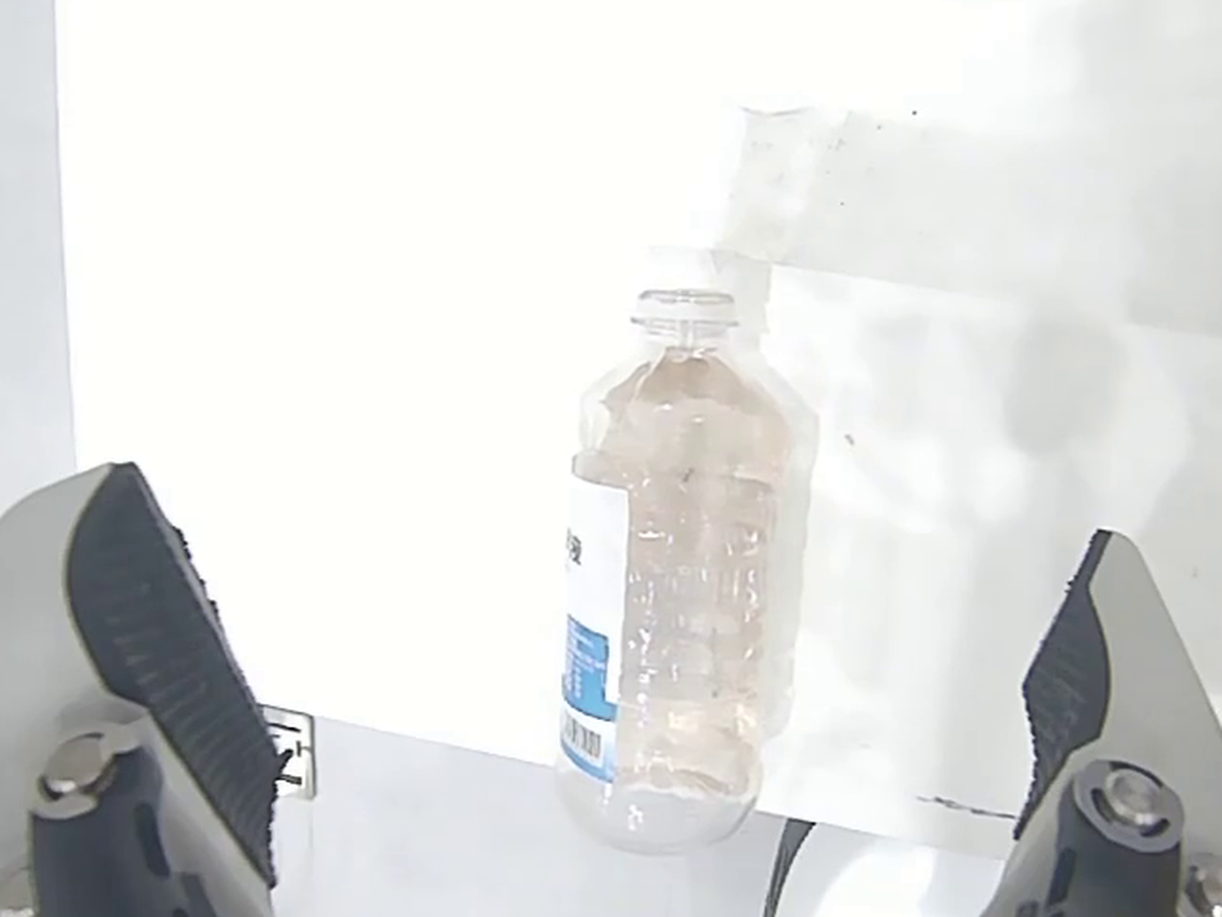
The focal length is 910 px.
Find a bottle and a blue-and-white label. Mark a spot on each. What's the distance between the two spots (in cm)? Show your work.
Bottle: at (687, 443), depth: about 26.0 cm
Blue-and-white label: at (594, 511), depth: about 25.7 cm
Gap in the image plane: about 3.3 cm
Depth gap = 26.0 - 25.7 = 0.3 cm
Distance = sqrt(gap in the image plane^2 + depth gap^2) = sqrt(3.3^2 + 0.3^2) = 3.3 cm
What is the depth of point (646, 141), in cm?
28.5
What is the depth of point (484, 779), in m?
1.076
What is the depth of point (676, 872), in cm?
105.0
